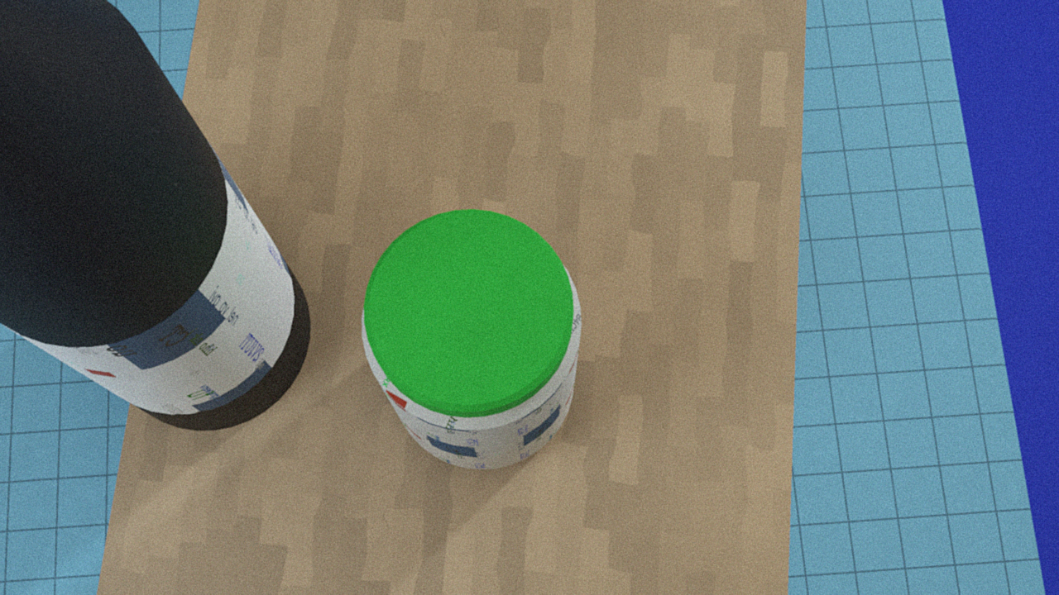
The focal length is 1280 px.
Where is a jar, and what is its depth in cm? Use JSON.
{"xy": [474, 336], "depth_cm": 43.2}
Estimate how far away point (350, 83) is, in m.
0.593
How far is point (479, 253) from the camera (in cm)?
44.0
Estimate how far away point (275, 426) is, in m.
0.550
